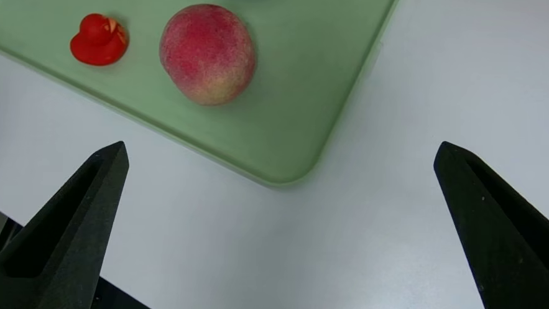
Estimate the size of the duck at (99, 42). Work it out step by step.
Physical size ≈ 4.7 cm
Opposite edges: (88, 65), (112, 19)
Apparent size = √((112 − 88)² + (65 − 19)²) = 52 px
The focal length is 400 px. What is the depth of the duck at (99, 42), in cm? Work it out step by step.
Distance = focal length × physical size ÷ apparent size = 400 × 4.7 ÷ 52 = 36.2 cm
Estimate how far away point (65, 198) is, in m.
0.093
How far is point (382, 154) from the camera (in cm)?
31.3
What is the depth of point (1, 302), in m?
0.068
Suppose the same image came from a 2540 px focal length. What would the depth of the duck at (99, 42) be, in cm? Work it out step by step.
Distance = focal length × physical size ÷ apparent size = 2540 × 4.7 ÷ 52 = 229.6 cm
